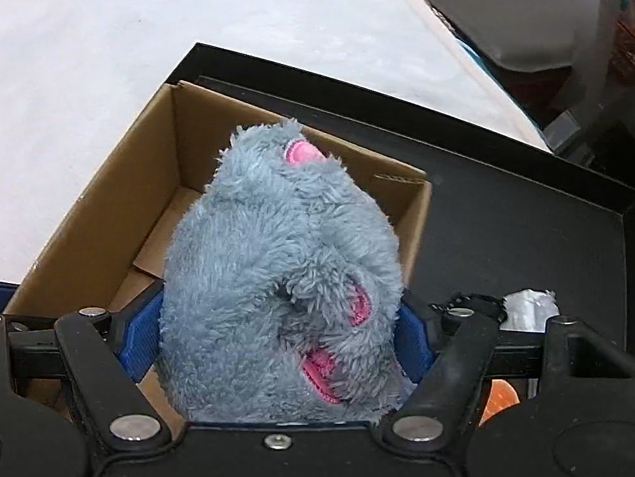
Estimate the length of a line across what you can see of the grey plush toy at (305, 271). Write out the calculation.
Real size ≈ 5.9 cm
Edge pixels: (163, 274), (400, 269)
Size in the image = √((400 - 163)² + (274 - 269)²) = 237 px
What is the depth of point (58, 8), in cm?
46.9
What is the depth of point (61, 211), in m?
0.32
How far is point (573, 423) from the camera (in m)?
0.05
